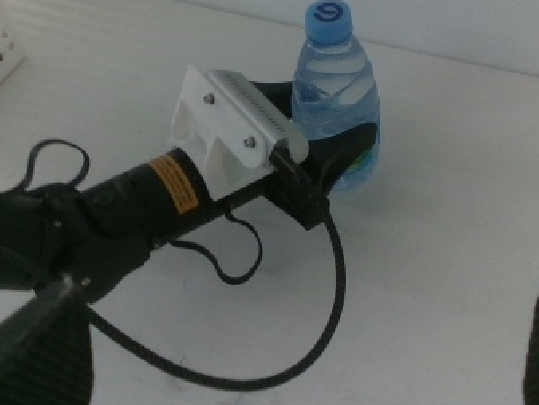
Give the horizontal offset in the image from the fingertips to the bottle. [cm]
Right: 3.7 centimetres.

If I wanted my jaws lined up with the blue cap, how far would I slide sideways (cm)?
Right: 2.9 centimetres.

Measured only along the gripper's pointing direction, how far away from the fingertips is the blue cap (cm)?
Around 35.7 centimetres.

Would the hand remain short of the bottle following a 20 centimetres forward move along its axis?
Yes.

